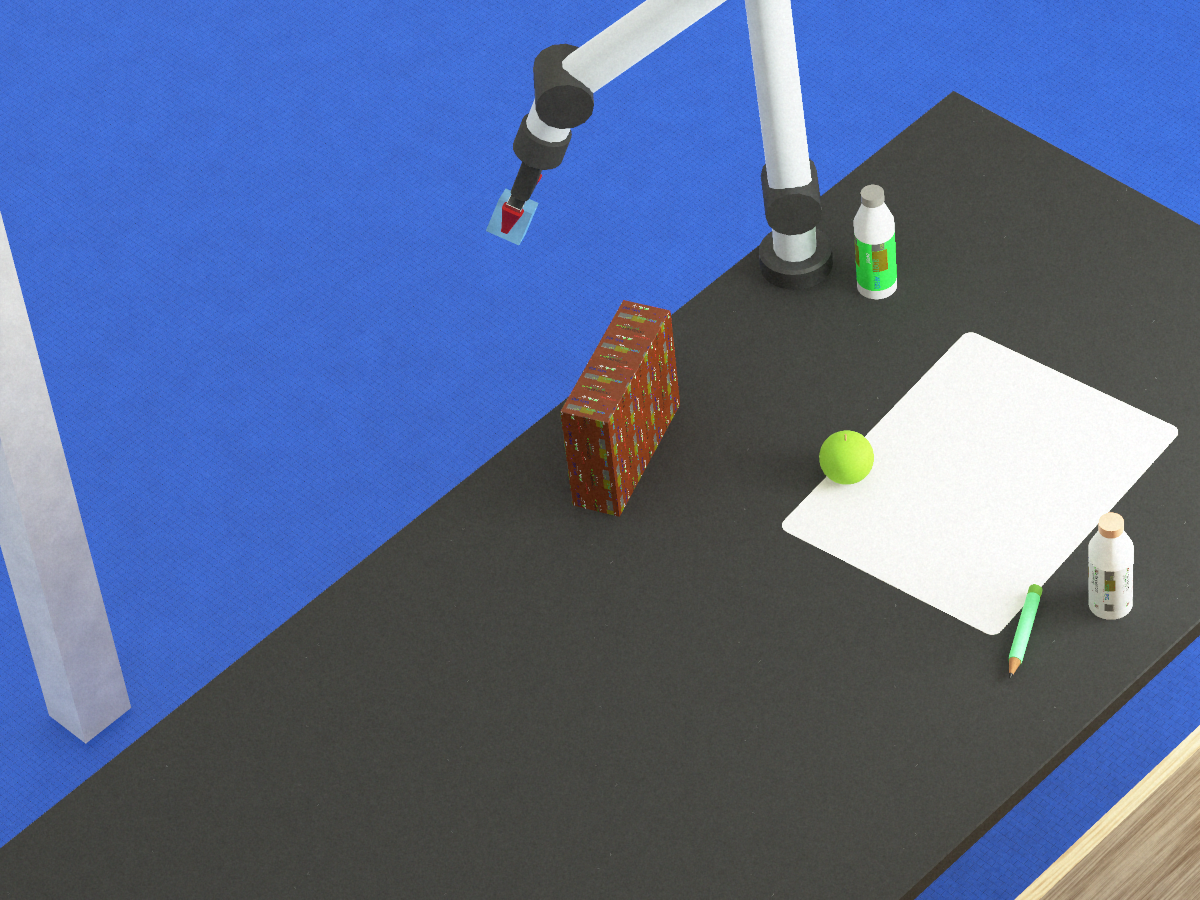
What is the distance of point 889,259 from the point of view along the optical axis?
206.59 inches

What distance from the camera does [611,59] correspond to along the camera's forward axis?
198.42 inches

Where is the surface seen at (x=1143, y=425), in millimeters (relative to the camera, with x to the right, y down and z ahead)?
(682, -31, 5093)

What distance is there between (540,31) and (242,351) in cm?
89.5

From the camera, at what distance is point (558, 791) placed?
476.9 cm

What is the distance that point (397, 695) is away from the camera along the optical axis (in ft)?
16.052

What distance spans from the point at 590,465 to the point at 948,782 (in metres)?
0.625

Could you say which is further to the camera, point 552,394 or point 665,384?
point 552,394

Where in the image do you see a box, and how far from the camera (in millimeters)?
(620,408), 4972 millimeters

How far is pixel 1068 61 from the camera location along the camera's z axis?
6.960 meters

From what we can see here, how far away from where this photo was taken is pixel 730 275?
17.535ft

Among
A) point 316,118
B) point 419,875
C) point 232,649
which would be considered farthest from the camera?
point 316,118

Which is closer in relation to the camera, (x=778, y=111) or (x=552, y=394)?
(x=778, y=111)

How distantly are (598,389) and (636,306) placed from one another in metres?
0.149

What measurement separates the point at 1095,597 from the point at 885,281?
2.002 ft

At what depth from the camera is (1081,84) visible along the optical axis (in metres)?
6.916

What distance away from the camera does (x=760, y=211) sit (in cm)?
676.7

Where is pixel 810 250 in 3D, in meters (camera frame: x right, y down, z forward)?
(0.275, -0.260, 5.298)
